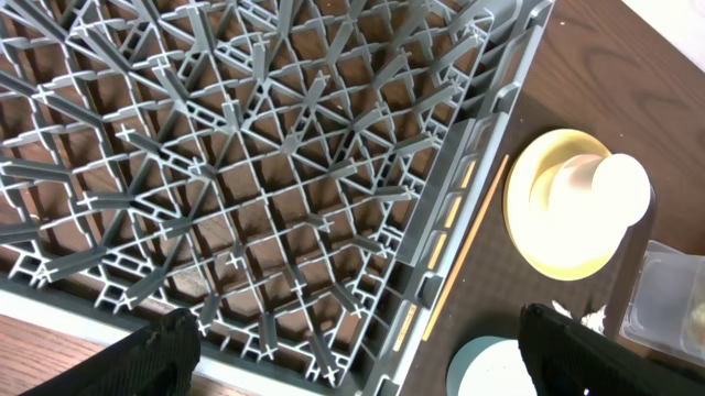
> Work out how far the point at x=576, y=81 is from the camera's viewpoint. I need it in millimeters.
I'd say 472 mm.
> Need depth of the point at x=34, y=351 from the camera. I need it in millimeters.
Looks like 305 mm.
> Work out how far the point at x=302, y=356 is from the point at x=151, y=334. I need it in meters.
Estimated: 0.314 m.
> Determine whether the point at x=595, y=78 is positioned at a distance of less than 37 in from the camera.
yes
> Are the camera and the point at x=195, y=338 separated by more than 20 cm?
no
